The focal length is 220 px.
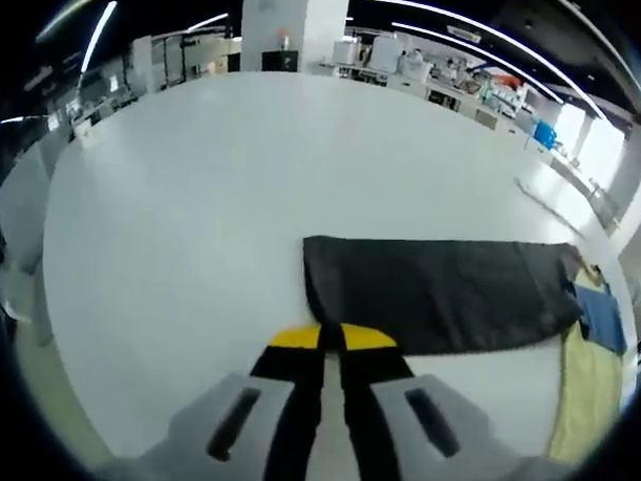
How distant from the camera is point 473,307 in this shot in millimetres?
141

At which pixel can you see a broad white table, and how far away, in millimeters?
[185, 187], 217 millimeters

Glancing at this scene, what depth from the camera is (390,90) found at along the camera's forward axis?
74.2cm

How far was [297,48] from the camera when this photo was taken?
148.5cm

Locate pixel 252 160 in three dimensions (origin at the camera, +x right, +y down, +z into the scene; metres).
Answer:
(-0.085, -0.098, 0.257)

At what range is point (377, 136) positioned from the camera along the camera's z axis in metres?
0.342

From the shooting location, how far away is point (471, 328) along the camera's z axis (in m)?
0.130

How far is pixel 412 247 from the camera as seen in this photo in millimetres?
180

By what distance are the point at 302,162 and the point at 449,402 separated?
0.865 ft

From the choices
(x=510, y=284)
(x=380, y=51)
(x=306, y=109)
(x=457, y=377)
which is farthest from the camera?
(x=380, y=51)

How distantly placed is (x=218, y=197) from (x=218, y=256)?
7.6 cm

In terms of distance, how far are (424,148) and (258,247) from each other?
330mm

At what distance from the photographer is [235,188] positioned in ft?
0.716

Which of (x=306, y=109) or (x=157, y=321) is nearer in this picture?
(x=157, y=321)

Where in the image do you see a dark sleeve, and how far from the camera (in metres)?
(437,294), 0.149 metres

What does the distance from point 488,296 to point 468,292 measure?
2.4cm

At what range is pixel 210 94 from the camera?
570mm

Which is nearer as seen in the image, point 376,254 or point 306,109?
point 376,254

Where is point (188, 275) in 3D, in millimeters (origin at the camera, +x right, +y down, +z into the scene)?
(-100, 26, 147)
